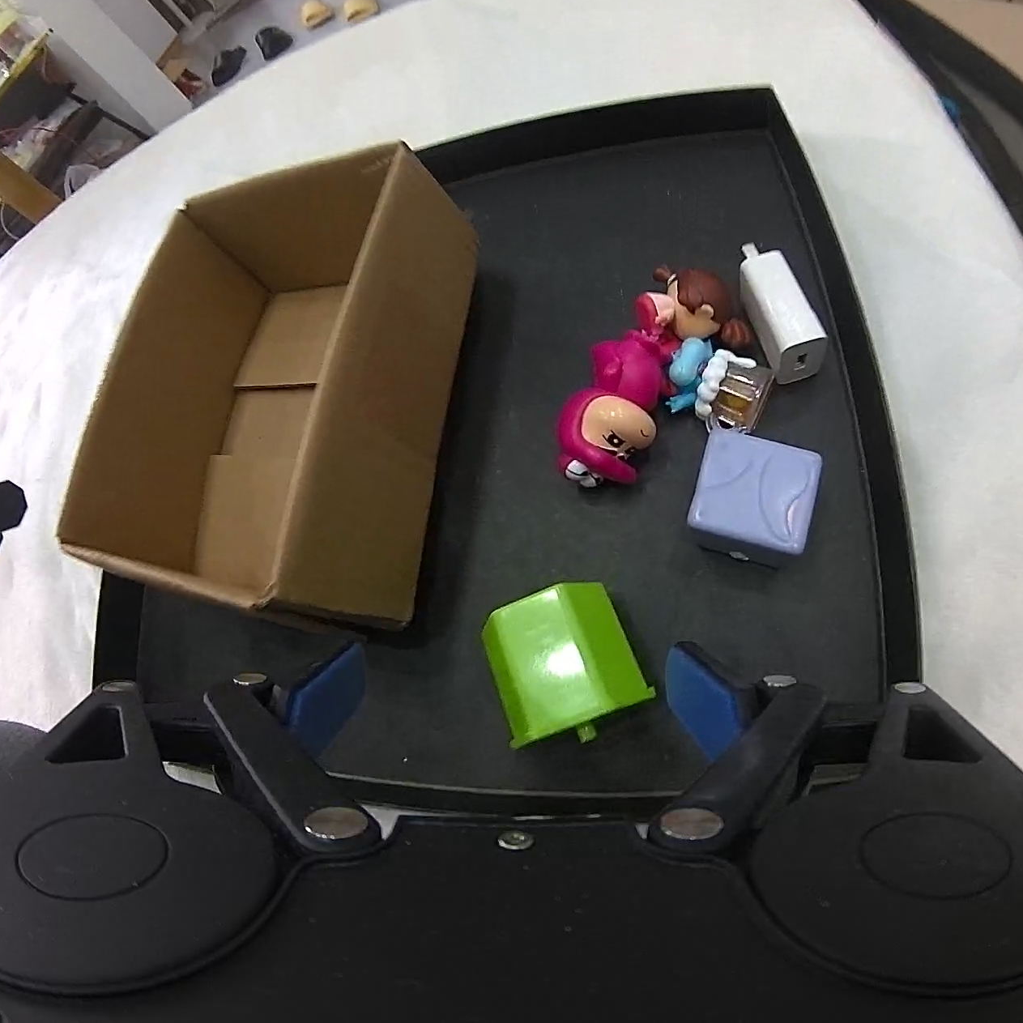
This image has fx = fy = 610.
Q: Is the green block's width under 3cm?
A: Nope.
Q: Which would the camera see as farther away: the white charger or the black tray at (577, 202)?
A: The black tray.
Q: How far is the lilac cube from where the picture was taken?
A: Roughly 18.9cm.
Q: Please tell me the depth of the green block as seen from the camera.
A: Roughly 18.7cm.
